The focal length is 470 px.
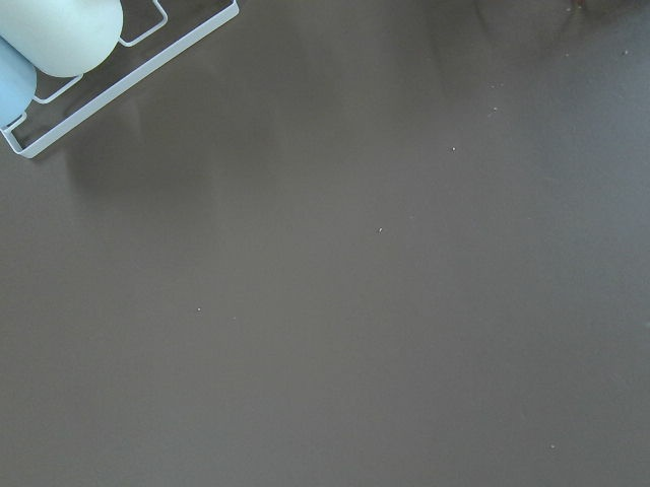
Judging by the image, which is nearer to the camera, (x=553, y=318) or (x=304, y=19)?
(x=553, y=318)

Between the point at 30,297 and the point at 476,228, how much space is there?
1.234 ft

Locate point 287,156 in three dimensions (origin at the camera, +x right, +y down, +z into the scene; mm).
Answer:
(-32, -76, 399)

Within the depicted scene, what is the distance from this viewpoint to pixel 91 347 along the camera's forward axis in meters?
0.39

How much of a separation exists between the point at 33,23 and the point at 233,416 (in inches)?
12.02

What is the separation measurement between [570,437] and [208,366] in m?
0.29

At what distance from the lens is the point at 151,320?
391mm

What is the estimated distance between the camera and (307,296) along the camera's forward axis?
15.21 inches

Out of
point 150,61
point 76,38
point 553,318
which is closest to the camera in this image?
point 76,38

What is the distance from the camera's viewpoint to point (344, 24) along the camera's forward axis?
40.9 centimetres

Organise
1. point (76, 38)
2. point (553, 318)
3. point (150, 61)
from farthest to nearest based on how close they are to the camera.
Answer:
point (150, 61) > point (553, 318) > point (76, 38)

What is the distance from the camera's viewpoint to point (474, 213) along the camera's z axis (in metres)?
0.38

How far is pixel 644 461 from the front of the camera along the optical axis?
35.7 centimetres

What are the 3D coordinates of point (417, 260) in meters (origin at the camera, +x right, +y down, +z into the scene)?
(0.075, 0.011, 0.383)

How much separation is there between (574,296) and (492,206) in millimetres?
95

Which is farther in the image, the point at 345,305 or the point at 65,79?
the point at 65,79

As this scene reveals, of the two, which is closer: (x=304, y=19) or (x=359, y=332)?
(x=359, y=332)

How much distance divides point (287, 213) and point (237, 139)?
0.08 meters

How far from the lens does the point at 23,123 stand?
41.3cm

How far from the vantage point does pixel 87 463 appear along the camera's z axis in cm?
38.2

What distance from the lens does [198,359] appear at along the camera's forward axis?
0.39 m

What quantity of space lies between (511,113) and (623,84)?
0.10 m

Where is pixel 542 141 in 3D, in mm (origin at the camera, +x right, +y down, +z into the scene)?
(178, -86, 388)
